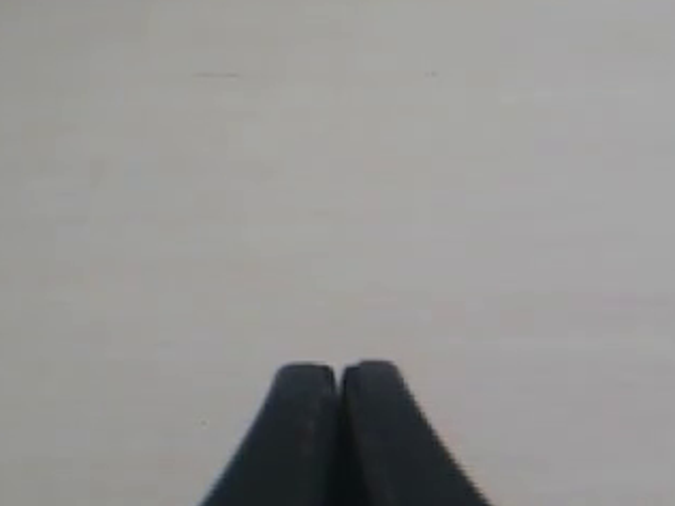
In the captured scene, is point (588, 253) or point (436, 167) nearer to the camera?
point (588, 253)

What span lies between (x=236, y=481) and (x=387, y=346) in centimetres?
30.2

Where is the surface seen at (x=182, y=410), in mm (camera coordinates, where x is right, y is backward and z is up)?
(-53, -369, -54)

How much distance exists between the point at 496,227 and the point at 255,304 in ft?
0.361

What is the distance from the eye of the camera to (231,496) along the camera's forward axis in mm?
88

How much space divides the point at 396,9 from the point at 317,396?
21.39 inches

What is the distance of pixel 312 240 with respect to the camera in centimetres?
44.5

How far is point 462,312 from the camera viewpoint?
0.405 metres

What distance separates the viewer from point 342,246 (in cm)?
44.0

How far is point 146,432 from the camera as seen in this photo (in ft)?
1.185

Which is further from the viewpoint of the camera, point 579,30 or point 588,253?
point 579,30

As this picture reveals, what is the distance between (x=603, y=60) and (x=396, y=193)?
0.569 ft

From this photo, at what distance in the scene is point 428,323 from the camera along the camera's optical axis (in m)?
0.401

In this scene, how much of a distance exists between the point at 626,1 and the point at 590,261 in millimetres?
268

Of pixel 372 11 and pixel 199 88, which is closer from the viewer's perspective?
pixel 199 88

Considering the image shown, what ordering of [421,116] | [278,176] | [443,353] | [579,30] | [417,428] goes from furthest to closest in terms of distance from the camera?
[579,30] → [421,116] → [278,176] → [443,353] → [417,428]

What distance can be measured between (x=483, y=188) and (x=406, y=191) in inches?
1.36

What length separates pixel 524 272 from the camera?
424mm

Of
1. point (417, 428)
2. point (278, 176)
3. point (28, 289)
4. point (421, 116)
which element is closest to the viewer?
point (417, 428)

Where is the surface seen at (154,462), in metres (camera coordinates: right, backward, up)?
(-0.059, -0.351, -0.068)

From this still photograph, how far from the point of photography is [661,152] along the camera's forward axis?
0.494 m

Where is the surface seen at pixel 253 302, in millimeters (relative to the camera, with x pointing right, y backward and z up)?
(-33, -413, -19)

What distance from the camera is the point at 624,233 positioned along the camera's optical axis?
44.4cm
